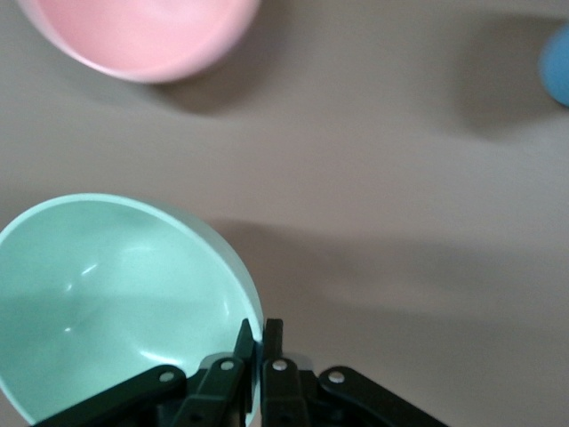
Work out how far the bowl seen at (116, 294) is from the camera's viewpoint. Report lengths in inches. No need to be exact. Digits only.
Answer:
8
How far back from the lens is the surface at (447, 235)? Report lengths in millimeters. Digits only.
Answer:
250
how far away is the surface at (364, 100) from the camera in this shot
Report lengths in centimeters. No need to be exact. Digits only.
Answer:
24
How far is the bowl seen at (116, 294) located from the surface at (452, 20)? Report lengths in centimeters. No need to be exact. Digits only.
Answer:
28
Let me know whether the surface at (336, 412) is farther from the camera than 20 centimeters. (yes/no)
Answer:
No.
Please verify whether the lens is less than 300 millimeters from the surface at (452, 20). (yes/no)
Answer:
Yes.
